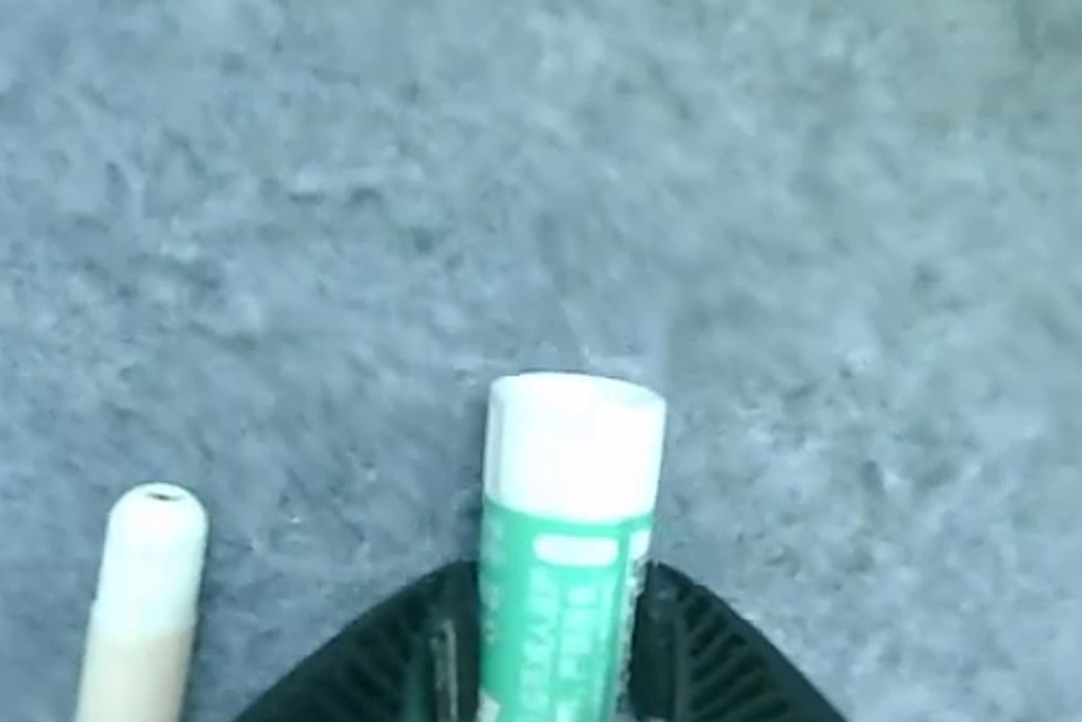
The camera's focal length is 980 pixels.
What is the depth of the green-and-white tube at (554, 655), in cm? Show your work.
True size ≈ 1.7 cm
Edge pixels: (482, 650), (629, 661)
Size in pixels = √((629 - 482)² + (661 - 650)²) = 147 px
Depth = focal length × true size / size in pixels = 980 × 1.7 / 147 = 11.3 cm
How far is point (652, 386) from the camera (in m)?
0.12
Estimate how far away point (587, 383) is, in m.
0.12
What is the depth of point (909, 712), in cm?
12.8
